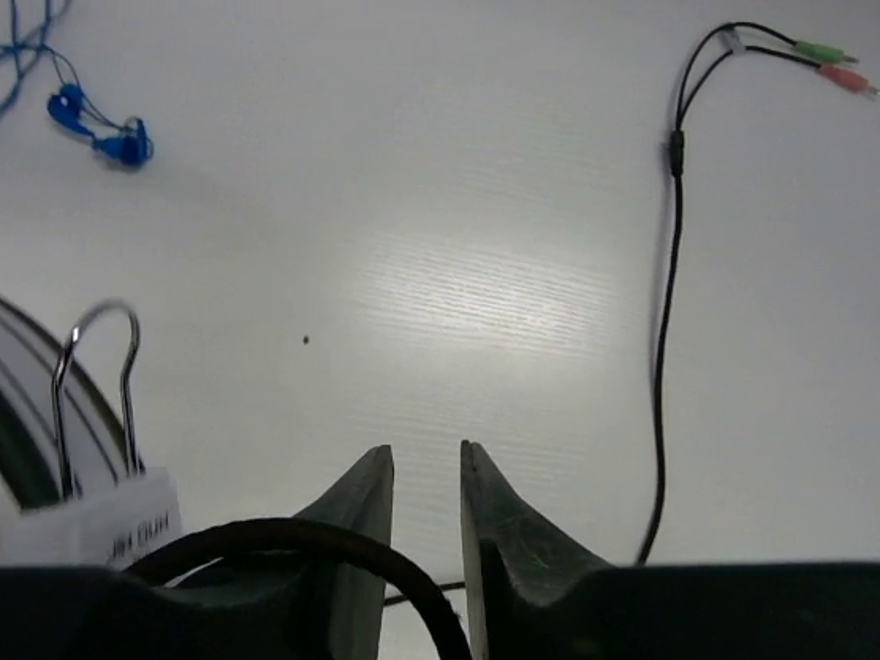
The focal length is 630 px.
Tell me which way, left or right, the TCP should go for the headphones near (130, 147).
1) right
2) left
2
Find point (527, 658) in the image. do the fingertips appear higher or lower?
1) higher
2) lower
1
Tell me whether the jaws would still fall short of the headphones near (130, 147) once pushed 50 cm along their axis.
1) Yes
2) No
2
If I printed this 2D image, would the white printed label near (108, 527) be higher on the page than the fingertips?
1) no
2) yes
1
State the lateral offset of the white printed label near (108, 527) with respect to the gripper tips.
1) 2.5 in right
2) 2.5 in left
2
